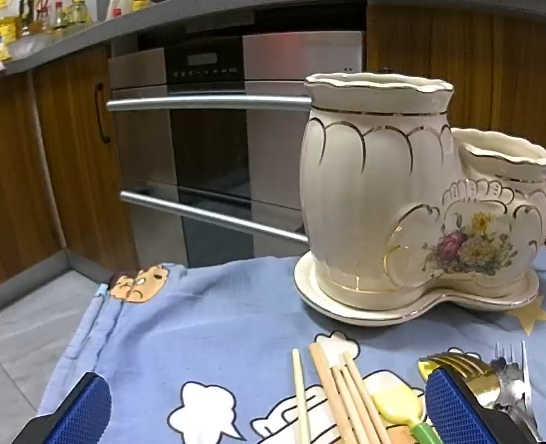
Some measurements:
Q1. Checking: how far is point (x=24, y=7) from my camera right now? Roughly is fine.
A1. From the viewpoint of this photo, point (x=24, y=7) is 1.16 m away.

Q2. Tell which is farther away: point (x=188, y=289) or point (x=440, y=146).
A2. Ranking point (x=188, y=289) and point (x=440, y=146) by depth, the farther comes out as point (x=188, y=289).

Q3. Work out how far point (x=129, y=65) is from the camera's viewpoint. Roughly is fine.
A3. The estimated depth of point (x=129, y=65) from the camera is 0.73 m.

Q4. Which is more close to camera, point (x=69, y=283) or point (x=338, y=113)?
A4. In the depth comparison of point (x=69, y=283) and point (x=338, y=113), the closer one is point (x=338, y=113).

Q5. what's the real distance point (x=69, y=283) to point (x=129, y=65)
Roughly is fine.
A5. The real-world distance between point (x=69, y=283) and point (x=129, y=65) is approximately 0.84 m.

Q6. Camera distance of point (x=82, y=412)? Roughly is fine.
A6. The photo places point (x=82, y=412) at a depth of 0.09 m.

